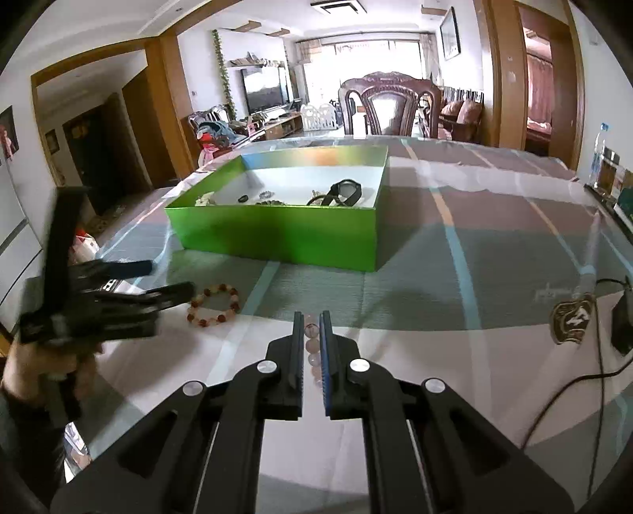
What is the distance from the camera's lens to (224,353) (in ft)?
0.624

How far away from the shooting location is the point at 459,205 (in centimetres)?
31.2

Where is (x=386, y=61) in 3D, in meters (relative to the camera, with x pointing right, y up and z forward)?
(1.640, 4.367, 3.935)

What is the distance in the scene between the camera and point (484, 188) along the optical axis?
347 mm

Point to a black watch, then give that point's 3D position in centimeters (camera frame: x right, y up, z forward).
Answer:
(345, 191), at (4.7, 9.7, 34.3)

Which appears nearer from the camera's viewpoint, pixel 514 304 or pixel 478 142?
pixel 514 304

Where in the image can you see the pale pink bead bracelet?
(313,344)

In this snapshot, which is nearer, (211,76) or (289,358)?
(289,358)

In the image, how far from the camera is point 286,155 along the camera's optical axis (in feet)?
1.287

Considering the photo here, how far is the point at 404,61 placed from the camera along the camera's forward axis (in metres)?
3.797

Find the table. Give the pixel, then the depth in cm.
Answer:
(495, 245), 23.8 cm

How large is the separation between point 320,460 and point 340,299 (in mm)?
140

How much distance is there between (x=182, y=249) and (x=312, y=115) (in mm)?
4919

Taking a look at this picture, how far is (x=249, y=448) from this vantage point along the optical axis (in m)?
0.044

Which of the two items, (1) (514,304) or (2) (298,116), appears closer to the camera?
(1) (514,304)

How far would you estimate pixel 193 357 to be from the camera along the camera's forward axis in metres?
0.188

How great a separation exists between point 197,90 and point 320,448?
12.985 feet

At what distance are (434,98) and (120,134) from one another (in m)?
4.582

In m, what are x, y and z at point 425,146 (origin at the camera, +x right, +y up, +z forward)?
(0.298, 0.296, 0.551)

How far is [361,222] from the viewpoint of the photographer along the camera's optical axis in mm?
203
